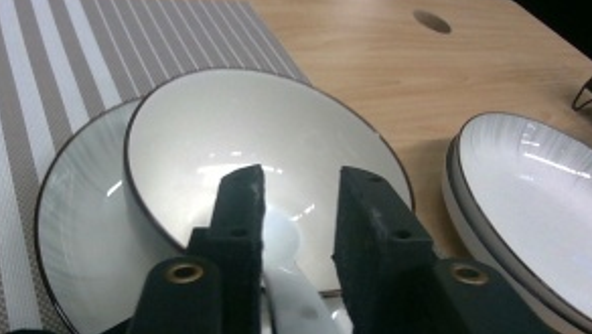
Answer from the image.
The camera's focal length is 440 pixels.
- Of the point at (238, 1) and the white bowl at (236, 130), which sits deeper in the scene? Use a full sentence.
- As for the point at (238, 1) and the white bowl at (236, 130), the farther away is the point at (238, 1).
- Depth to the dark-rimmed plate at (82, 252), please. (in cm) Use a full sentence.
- In camera coordinates, the dark-rimmed plate at (82, 252) has a depth of 17.6 centimeters.
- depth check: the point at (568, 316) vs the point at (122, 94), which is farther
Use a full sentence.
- For the point at (568, 316) versus the point at (122, 94), the deeper object is the point at (122, 94).
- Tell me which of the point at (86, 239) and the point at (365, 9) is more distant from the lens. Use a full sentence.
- Of the point at (86, 239) and the point at (365, 9), the camera is farther from the point at (365, 9).
